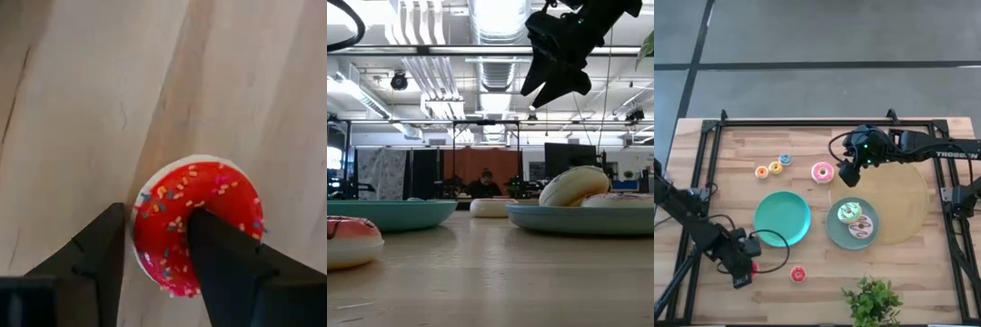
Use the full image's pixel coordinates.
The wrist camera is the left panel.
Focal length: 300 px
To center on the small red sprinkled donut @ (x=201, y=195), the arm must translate right.
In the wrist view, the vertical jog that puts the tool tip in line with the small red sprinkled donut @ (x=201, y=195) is 0.01 m up.
